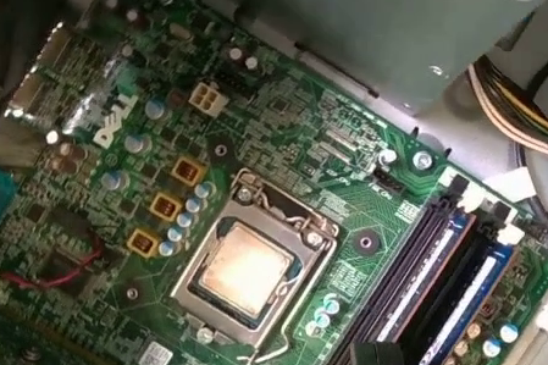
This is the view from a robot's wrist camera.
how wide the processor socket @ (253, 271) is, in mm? 50 mm.
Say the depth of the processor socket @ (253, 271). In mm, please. 208 mm.
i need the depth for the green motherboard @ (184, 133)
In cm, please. 21.0 cm.
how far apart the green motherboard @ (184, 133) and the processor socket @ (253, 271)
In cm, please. 6.7 cm.
